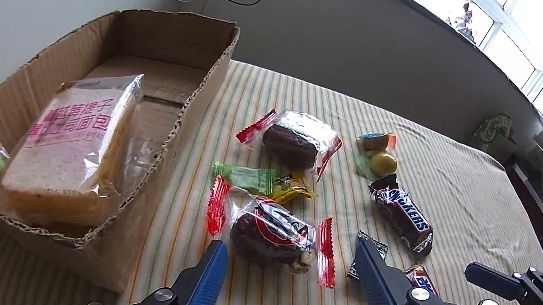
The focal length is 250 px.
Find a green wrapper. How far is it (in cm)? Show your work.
Pixel: (256, 180)
Endpoints: (211, 174), (273, 183)
Size in pixels = sqrt((273 - 211)**2 + (183 - 174)**2) = 63 px
Real size ~ 4.7 cm
Distance from the camera = focal length * real size / size in pixels = 250 * 4.7 / 63 = 18.7 cm
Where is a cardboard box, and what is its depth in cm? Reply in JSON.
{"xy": [183, 52], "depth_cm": 24.6}
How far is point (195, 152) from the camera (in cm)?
18.8
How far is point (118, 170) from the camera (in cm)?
12.8
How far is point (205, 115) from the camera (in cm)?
21.9
